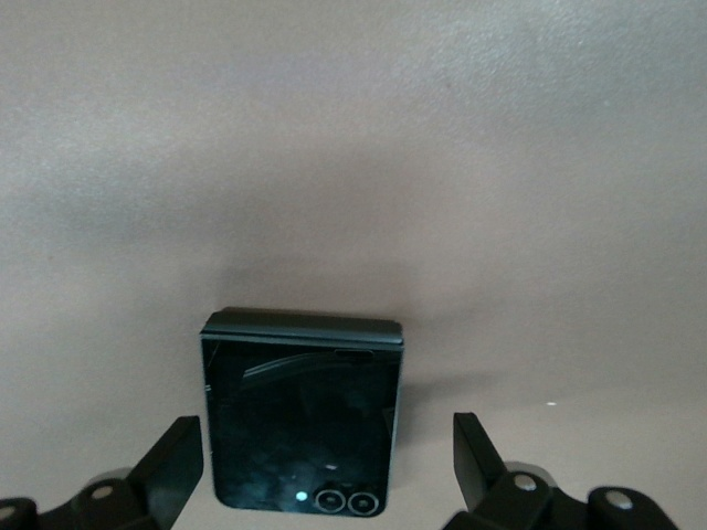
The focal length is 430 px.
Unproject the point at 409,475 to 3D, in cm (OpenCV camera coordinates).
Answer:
(2.3, 9.1, 18.5)

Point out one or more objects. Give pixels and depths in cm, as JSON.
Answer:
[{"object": "phone", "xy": [301, 413], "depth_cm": 15.8}]

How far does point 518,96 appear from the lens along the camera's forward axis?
0.447 ft

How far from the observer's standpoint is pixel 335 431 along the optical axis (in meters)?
0.16

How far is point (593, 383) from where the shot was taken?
16.8 centimetres

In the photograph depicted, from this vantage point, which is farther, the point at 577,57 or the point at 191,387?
the point at 191,387

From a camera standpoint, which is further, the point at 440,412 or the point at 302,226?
the point at 440,412

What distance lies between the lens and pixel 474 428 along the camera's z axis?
0.13 meters

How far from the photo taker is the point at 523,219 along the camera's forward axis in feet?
0.49

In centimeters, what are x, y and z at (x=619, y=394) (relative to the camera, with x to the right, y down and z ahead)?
(10.5, 5.1, 16.9)

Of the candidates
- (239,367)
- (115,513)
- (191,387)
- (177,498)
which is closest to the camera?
(115,513)

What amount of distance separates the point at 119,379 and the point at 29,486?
7.6cm

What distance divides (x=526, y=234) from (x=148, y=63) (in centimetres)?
13.8

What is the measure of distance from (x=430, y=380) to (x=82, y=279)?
0.14 m

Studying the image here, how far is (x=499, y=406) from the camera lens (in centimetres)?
17.2

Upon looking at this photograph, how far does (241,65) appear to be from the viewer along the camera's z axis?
136 millimetres

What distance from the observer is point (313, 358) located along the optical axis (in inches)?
5.90
